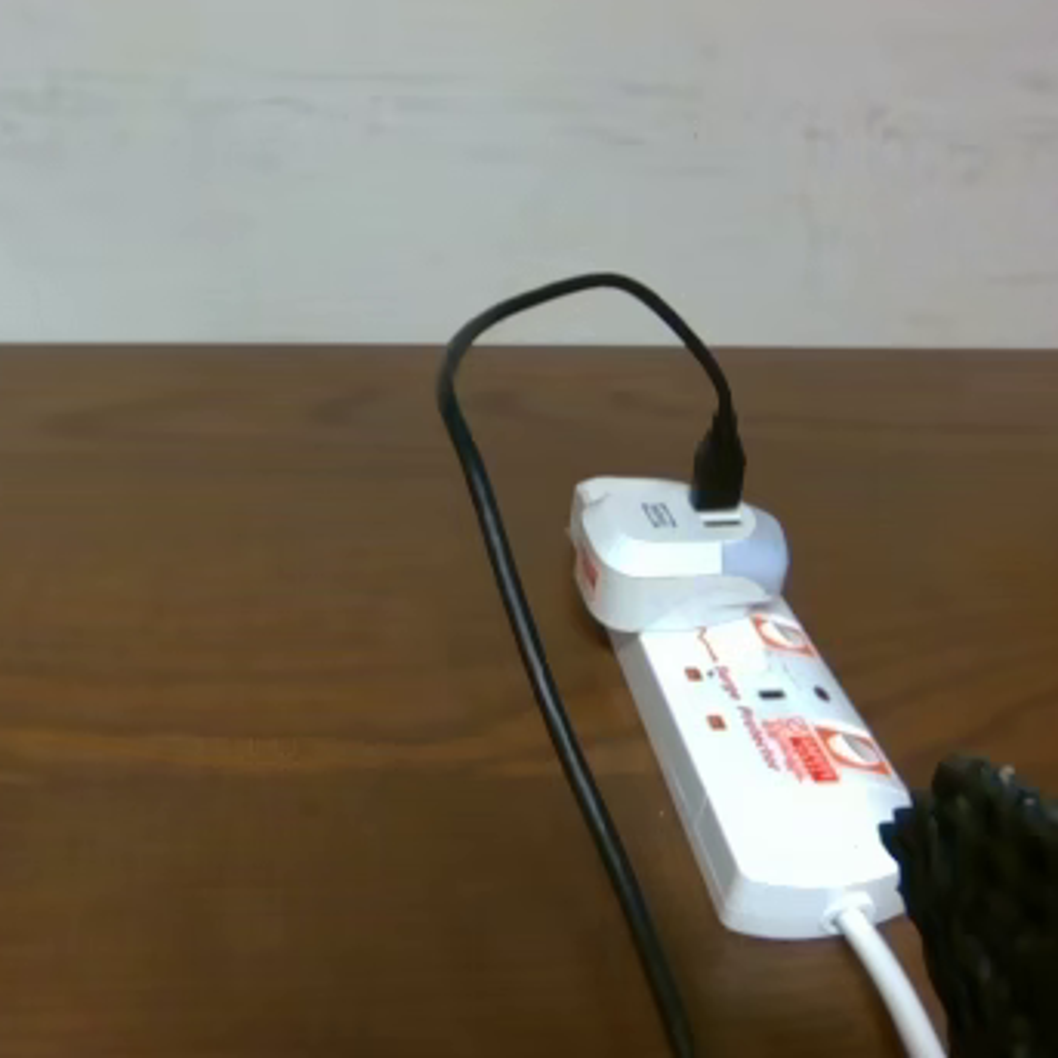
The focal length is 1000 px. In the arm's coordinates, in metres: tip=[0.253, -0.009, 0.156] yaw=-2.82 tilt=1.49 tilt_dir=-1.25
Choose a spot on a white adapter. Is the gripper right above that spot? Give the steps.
White adapter: at (785, 785)
Where the gripper would land: below the image
Gap right in the image ≈ 0.115 m
Gap up in the image ≈ 0.147 m
Image right, in the arm's axes = (cos(yaw), sin(yaw)) = (cos(-2.82), sin(-2.82)) = (-0.949, -0.316)
Image up, in the arm's axes = (-sin(yaw), cos(yaw)) = (0.316, -0.949)
Move = gap right × image right + gap up × image up = 0.115 × (-0.949, -0.316) + 0.147 × (0.316, -0.949) = (-0.063, -0.176) m
New position = tip + move = (0.253, -0.009) + (-0.063, -0.176) = (0.190, -0.185) m
Distance to move = √((-0.063)² + (-0.176)²) = 0.187 m
Lined up (within 0.02 m)? 0.187 ≥ 0.02, so no
